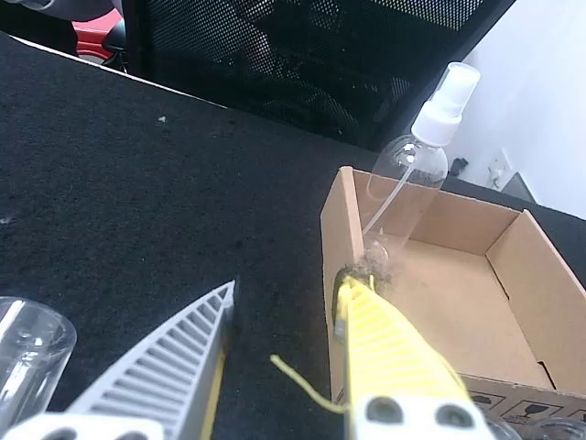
[request] Depth difference? the spot at column 504, row 109 vs. the spot at column 61, row 190. A rough figure will do. Tell me briefly.
[reply] Roughly 1.20 metres farther from the camera.
[request] how far away is the spot at column 396, row 196 from the spot at column 167, row 198
A rough figure will do. Tell me briefly.
[reply] Roughly 0.17 metres.
[request] What's the distance from my viewpoint to the spot at column 231, row 119? A rough figure will do. Tell me briefly.
[reply] Roughly 0.42 metres.
[request] Checking: how far is the spot at column 167, row 198 from my camera right now? A rough figure will do. Tell me briefly.
[reply] About 0.31 metres.
[request] Let me know whether the spot at column 517, row 85 is farther from the camera than 1 metre. Reply YES or NO.
[reply] YES
[request] depth of the spot at column 396, row 196
A rough figure will do. Tell me briefly.
[reply] Close to 0.26 metres.
[request] More than 0.2 metres between the camera and the spot at column 269, row 139? Reply YES or NO.
[reply] YES
[request] What's the straight distance from the spot at column 61, row 190 over to the spot at column 231, row 119? A rough figure will do. Tell me briefly.
[reply] Estimated: 0.18 metres.
